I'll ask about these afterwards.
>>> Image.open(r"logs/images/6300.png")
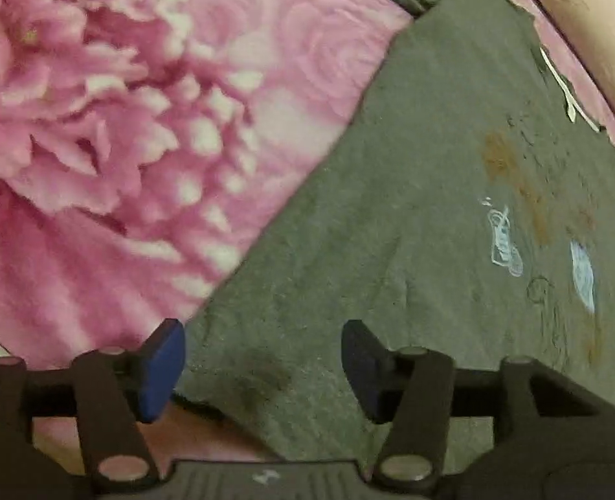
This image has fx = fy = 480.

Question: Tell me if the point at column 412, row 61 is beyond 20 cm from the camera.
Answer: Yes

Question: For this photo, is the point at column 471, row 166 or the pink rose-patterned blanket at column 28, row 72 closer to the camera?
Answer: pink rose-patterned blanket at column 28, row 72

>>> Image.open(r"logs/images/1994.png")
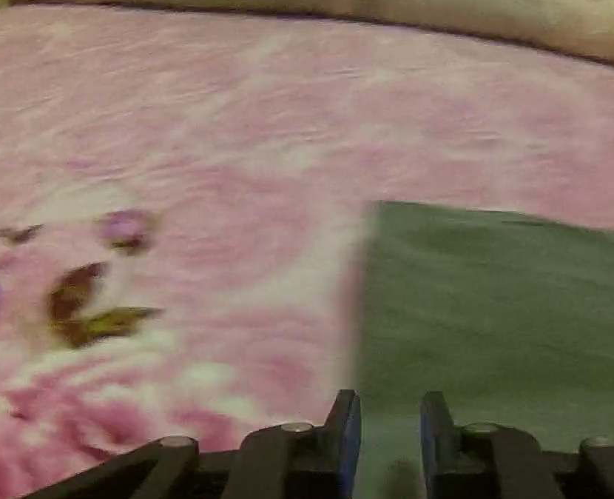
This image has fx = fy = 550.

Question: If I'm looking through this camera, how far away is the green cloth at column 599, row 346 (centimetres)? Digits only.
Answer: 23.6

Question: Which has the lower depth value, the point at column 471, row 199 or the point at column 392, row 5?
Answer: point at column 471, row 199

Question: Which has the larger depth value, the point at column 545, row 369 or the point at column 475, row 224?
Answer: point at column 475, row 224

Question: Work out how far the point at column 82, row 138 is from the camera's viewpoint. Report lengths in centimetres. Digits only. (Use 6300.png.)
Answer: 18.7

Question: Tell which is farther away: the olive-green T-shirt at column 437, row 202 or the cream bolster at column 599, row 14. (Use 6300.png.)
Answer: cream bolster

